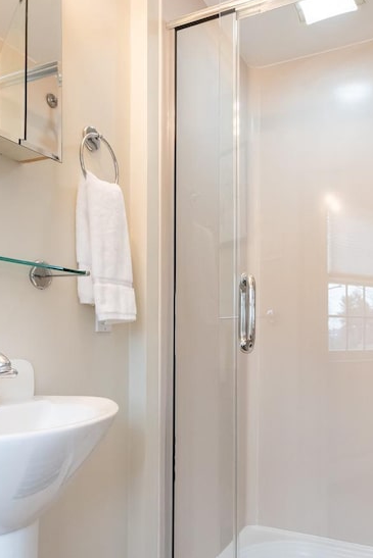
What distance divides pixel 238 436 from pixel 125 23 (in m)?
1.53

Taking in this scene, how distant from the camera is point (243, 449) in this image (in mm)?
1929

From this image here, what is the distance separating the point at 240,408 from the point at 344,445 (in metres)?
0.56

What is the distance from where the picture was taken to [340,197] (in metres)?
2.14

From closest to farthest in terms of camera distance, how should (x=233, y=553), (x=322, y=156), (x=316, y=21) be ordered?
(x=233, y=553), (x=316, y=21), (x=322, y=156)

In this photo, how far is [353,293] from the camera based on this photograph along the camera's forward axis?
2.10 meters

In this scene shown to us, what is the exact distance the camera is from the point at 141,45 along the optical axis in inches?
64.7

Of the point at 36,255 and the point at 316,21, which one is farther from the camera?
the point at 316,21

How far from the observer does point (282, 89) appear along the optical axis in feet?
7.10

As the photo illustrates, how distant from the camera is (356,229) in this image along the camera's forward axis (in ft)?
6.92

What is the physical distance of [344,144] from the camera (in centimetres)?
212

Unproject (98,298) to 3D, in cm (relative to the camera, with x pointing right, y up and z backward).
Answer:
(-25, -6, -135)

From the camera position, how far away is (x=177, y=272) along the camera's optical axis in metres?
1.73

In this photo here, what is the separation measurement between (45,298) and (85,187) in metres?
0.35

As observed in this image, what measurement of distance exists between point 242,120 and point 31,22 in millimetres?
895

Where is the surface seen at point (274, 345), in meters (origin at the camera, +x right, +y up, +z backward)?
(0.42, -0.32, -2.20)

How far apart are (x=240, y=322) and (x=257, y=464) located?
0.91 metres

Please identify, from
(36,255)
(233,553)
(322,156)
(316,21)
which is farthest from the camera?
(322,156)

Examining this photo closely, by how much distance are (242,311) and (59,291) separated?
60 centimetres

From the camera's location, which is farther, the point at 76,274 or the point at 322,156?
the point at 322,156

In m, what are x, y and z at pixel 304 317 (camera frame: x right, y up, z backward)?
(0.55, -0.19, -2.17)

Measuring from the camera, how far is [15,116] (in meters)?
1.13
